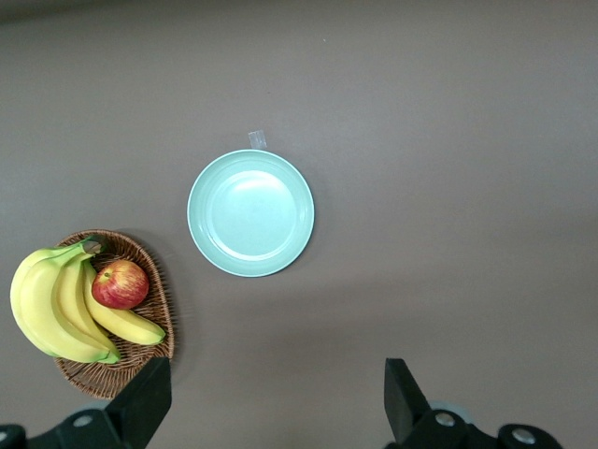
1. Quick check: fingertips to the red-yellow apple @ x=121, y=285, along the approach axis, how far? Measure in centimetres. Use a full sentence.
Projected onto the approach axis, the distance from the fingertips to the red-yellow apple @ x=121, y=285 comes to 36.0 centimetres.
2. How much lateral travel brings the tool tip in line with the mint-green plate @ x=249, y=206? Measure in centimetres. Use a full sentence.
Measured left/right from the fingertips, the mint-green plate @ x=249, y=206 sits 7.4 centimetres to the left.
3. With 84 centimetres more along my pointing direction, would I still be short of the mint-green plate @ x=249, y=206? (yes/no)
no
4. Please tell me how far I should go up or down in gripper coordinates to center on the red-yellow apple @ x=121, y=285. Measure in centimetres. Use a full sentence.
The up/down move of the end effector in its own frame that lines it up with the red-yellow apple @ x=121, y=285 is 5.3 centimetres down.
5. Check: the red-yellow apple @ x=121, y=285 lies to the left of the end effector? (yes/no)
yes
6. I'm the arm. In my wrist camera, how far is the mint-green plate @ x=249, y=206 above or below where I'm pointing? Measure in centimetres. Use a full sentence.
From the hand camera's perspective, the mint-green plate @ x=249, y=206 is offset from the gripper centerline by 6.1 centimetres up.
